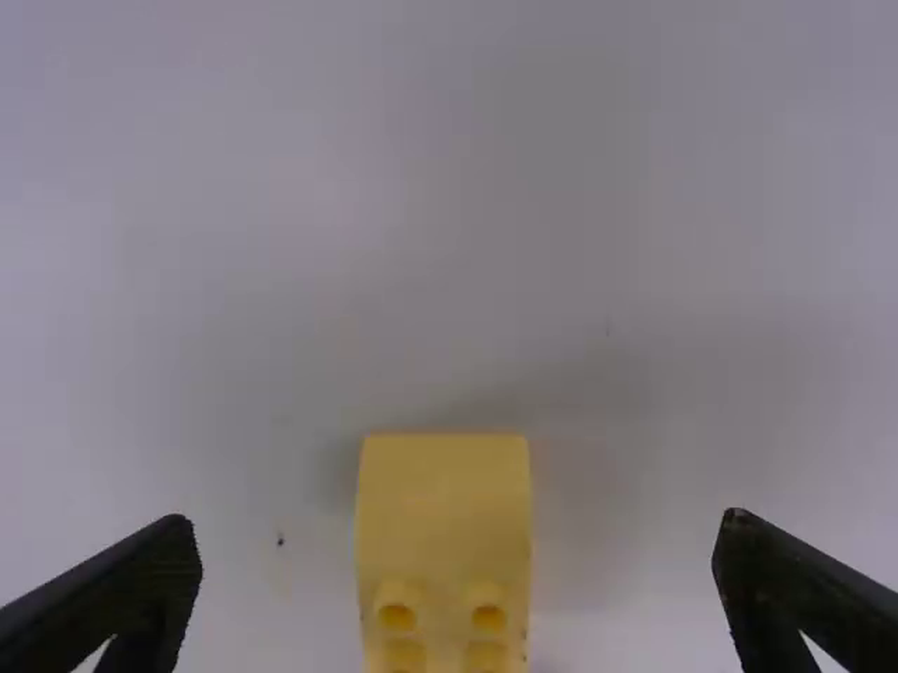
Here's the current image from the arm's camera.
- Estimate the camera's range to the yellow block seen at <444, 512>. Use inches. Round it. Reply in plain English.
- 4 inches.
